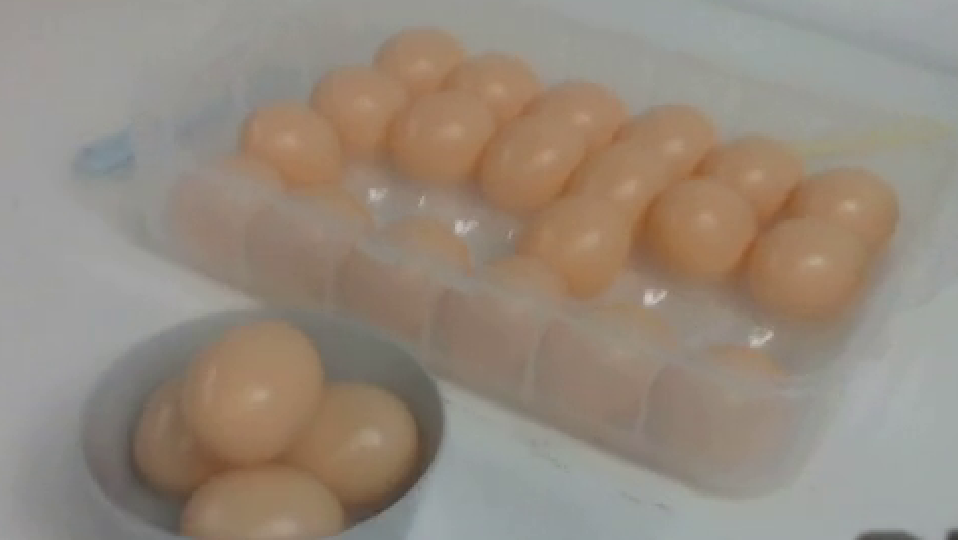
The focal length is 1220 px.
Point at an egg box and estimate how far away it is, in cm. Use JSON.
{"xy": [665, 369], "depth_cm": 41.7}
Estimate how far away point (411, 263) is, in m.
0.465
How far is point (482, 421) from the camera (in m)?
0.470
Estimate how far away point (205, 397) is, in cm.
38.5
